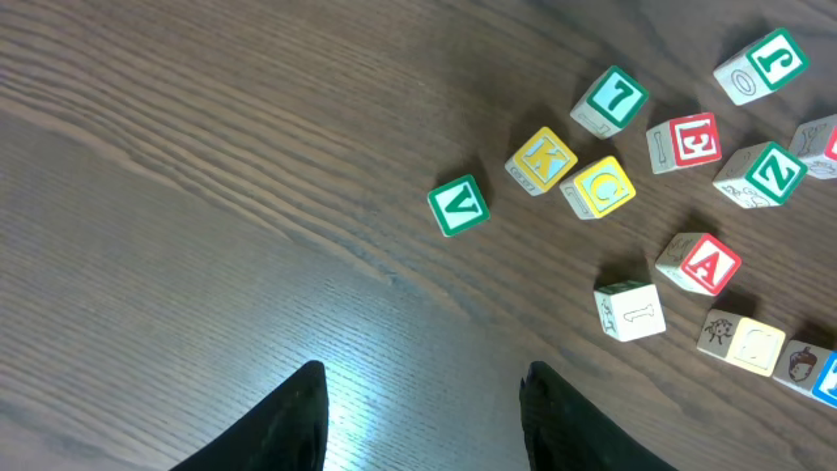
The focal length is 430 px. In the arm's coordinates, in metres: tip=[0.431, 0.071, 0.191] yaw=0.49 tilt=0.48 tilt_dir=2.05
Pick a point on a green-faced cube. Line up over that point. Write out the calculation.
Green-faced cube: pixel (458, 203)
Spot straight below the gripper: (416, 292)
Offset right in the image ~ 0.024 m
Offset up in the image ~ 0.058 m
Image right, in the arm's axes = (cos(yaw), sin(yaw)) = (cos(0.49), sin(0.49)) = (0.882, 0.471)
Image up, in the arm's axes = (-sin(yaw), cos(yaw)) = (-0.471, 0.882)
Move = offset right * image right + offset up * image up = 0.024 * (0.882, 0.471) + 0.058 * (-0.471, 0.882) = (-0.006, 0.062) m
Target = tip + move = (0.431, 0.071) + (-0.006, 0.062) = (0.425, 0.133) m
Distance to move = sqrt((-0.006)**2 + 0.062**2) = 0.062 m
Lined up before moving (within 0.02 m)? 0.062 >= 0.02, so no
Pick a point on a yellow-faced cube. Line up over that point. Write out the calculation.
Yellow-faced cube: pixel (544, 158)
Spot straight below the gripper: (416, 292)
Offset right in the image ~ 0.077 m
Offset up in the image ~ 0.087 m
Image right, in the arm's axes = (cos(yaw), sin(yaw)) = (cos(0.49), sin(0.49)) = (0.882, 0.471)
Image up, in the arm's axes = (-sin(yaw), cos(yaw)) = (-0.471, 0.882)
Move = offset right * image right + offset up * image up = 0.077 * (0.882, 0.471) + 0.087 * (-0.471, 0.882) = (0.027, 0.113) m
Target = tip + move = (0.431, 0.071) + (0.027, 0.113) = (0.458, 0.184) m
Distance to move = sqrt(0.027**2 + 0.113**2) = 0.116 m
Lined up before moving (within 0.02 m)? 0.116 >= 0.02, so no
